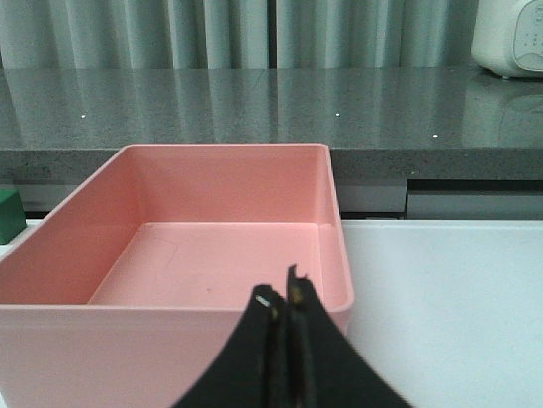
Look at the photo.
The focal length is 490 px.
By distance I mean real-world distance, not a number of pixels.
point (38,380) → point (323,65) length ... 99 centimetres
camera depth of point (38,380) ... 32 centimetres
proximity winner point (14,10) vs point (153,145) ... point (153,145)
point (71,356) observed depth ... 31 centimetres
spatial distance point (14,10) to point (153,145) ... 82 centimetres
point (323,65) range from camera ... 116 centimetres
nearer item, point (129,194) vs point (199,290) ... point (199,290)
